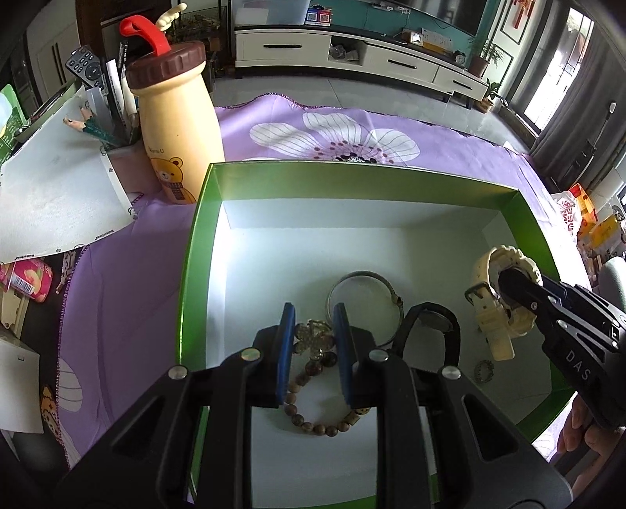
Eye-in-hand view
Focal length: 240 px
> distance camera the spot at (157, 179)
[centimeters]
19.1 cm
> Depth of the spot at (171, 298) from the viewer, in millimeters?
159 mm
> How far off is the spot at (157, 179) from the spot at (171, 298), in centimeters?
11.8 cm
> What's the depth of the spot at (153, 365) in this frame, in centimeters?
13.1 cm
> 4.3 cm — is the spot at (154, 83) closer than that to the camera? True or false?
false
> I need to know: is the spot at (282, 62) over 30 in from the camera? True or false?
true
